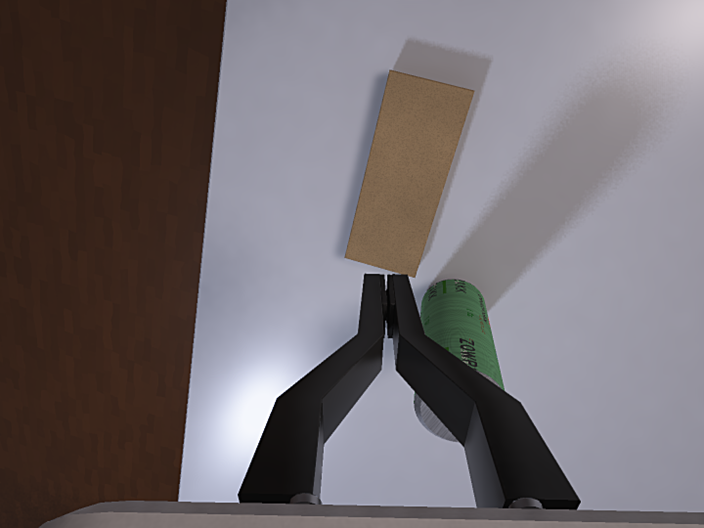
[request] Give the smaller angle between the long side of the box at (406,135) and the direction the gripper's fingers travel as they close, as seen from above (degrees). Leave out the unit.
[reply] 78
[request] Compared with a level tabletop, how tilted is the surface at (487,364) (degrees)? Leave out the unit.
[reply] 90
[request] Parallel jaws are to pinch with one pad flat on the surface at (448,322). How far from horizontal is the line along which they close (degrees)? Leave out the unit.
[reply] 0
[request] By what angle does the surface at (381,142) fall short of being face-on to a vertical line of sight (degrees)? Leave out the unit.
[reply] 0
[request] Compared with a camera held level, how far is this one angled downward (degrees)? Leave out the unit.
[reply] 66
